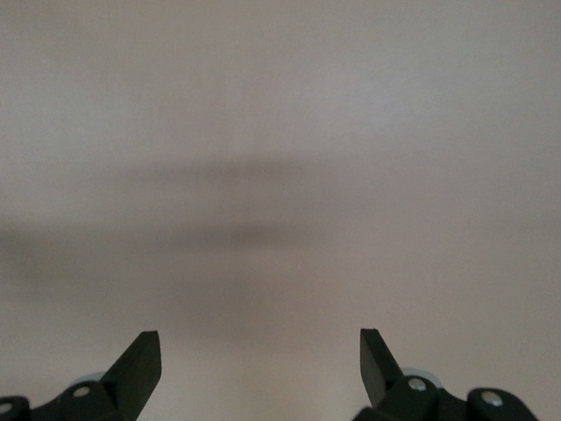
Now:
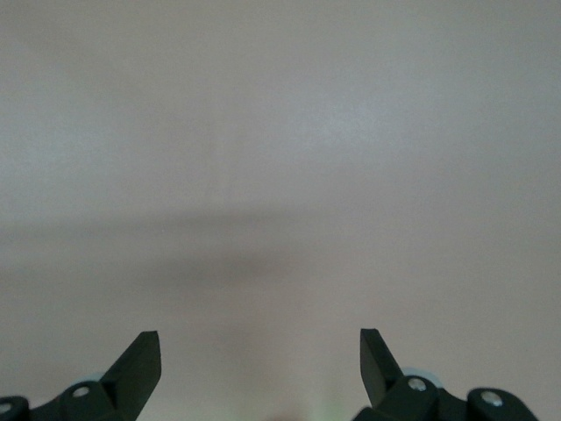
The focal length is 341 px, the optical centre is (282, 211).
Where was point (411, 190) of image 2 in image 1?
[470, 211]
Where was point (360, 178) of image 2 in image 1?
[406, 193]
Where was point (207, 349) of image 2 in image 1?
[217, 377]
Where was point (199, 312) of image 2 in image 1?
[208, 337]
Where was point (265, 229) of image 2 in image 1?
[286, 249]
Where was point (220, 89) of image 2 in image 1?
[234, 78]
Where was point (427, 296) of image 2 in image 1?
[478, 335]
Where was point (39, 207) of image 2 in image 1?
[27, 213]
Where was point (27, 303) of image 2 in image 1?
[21, 317]
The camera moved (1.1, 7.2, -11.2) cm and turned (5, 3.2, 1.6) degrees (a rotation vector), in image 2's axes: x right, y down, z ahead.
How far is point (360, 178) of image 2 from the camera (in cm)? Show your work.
Match in image 1: (406, 193)
Lens distortion: small
Without the rotation = (406, 193) rotated by (-5, -3.2, -1.6) degrees = (385, 220)
Shift in y = 220 - 178 = 42 px
Pixels from centre = 220 - 211 = 9 px
Depth = (focal length * move down - pixels from centre * move ahead) / shift = (341 * 7.2 - 9 * (-11.2)) / 42 = (2455.2 - (-100.8)) / 42 = 2556 / 42 = 60.9 cm
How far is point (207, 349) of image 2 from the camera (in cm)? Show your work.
Match in image 1: (217, 377)
Lens distortion: small
Without the rotation = (217, 377) rotated by (-5, -3.2, -1.6) degrees = (199, 420)
Shift in y = 420 - 349 = 71 px
Pixels from centre = 420 - 211 = 209 px
Depth = (focal length * move down - pixels from centre * move ahead) / shift = (341 * 7.2 - 209 * (-11.2)) / 71 = (2455.2 - (-2340.8)) / 71 = 4796 / 71 = 67.5 cm
